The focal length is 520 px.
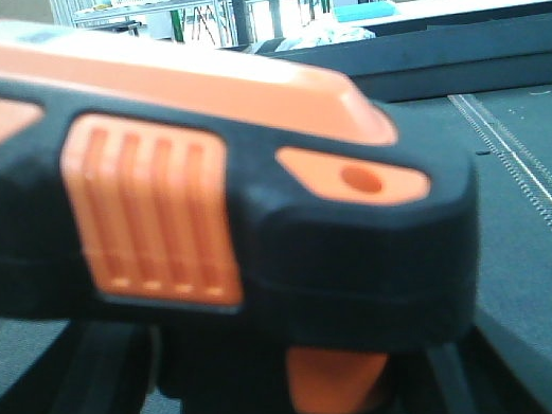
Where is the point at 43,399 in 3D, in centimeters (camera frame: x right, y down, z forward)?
(-3.5, 2.9, 8.1)

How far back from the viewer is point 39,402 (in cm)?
8.1

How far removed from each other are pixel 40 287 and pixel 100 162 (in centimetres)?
1.8

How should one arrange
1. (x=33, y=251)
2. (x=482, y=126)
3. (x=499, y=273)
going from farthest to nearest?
(x=482, y=126) > (x=499, y=273) > (x=33, y=251)

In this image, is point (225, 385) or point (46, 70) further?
point (225, 385)

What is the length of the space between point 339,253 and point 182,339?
45 mm

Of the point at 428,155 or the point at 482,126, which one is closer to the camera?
the point at 428,155

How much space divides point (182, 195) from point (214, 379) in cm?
4.6

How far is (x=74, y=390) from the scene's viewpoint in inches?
3.25

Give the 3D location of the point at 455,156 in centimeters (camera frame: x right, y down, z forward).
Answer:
(2.4, -0.7, 7.1)

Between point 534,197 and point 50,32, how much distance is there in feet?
1.26

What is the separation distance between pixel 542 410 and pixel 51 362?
0.07 m

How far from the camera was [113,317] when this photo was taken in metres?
0.07

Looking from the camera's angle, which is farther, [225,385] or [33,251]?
[225,385]

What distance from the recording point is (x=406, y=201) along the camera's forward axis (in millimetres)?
62

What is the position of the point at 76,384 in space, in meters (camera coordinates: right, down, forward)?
(-0.031, 0.028, 0.084)

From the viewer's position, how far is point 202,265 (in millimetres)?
67

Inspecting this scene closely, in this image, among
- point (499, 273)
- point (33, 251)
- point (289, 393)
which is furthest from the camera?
point (499, 273)

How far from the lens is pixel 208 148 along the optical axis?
0.06m

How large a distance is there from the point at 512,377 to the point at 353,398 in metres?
0.03

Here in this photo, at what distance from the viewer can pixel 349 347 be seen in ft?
0.22

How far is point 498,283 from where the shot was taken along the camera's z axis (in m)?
0.31

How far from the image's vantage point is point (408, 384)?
9.3cm
